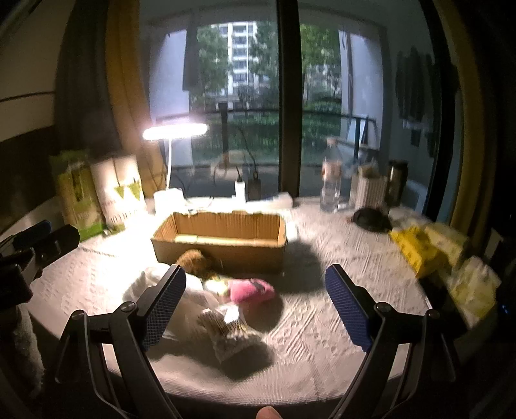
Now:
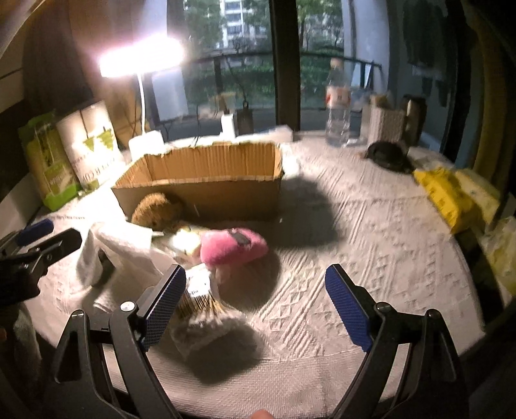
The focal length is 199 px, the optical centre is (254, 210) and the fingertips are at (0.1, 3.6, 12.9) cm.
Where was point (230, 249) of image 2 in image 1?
[252, 293]
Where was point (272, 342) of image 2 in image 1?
[279, 352]
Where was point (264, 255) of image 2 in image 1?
[273, 297]
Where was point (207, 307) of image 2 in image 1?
[238, 327]
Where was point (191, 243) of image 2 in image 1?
[221, 287]
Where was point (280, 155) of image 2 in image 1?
[284, 226]
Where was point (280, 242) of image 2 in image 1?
[283, 289]
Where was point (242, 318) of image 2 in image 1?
[260, 335]
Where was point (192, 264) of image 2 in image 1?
[223, 302]
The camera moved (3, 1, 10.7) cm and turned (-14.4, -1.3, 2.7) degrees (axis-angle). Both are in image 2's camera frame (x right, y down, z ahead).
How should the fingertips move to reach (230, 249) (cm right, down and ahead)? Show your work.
Same point in image 1: (252, 293)
Lens distortion: small
Without the rotation = (252, 293) rotated by (14.4, 1.3, -2.7) degrees = (259, 239)
Parallax in x = 259 − 230 = 29 px
Pixels from centre = 259 − 254 = 5 px
Depth = (focal length × move right − pixels from centre × move ahead) ÷ parallax = (199 × 3 − 5 × 10.7) ÷ 29 = (597 − 53.5) ÷ 29 = 543.5 ÷ 29 = 18.7 cm
Right of the camera = (x − centre x) × depth ÷ focal length = (230 − 254) × 18.7 ÷ 199 = -2.3 cm
Down from the camera = (y − centre y) × depth ÷ focal length = (249 − 210) × 18.7 ÷ 199 = 3.7 cm
Offset = (right, down, depth) − fingertips = (-2.3, 3.7, 18.7) − (0.1, 3.6, 12.9) = (-2.4, 0.1, 5.8) cm
Between the fingers? no
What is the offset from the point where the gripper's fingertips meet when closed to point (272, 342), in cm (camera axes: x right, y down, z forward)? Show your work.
Same point in image 1: (279, 352)
Lens distortion: too large to triangulate
Depth ≈ 14.9 cm
Right of the camera ≈ 1.5 cm
Down from the camera ≈ 11.8 cm
Offset = (right, down, depth) − fingertips = (1.5, 11.8, 14.9) − (0.1, 3.6, 12.9) = (1.4, 8.2, 2.0) cm
Between the fingers? no
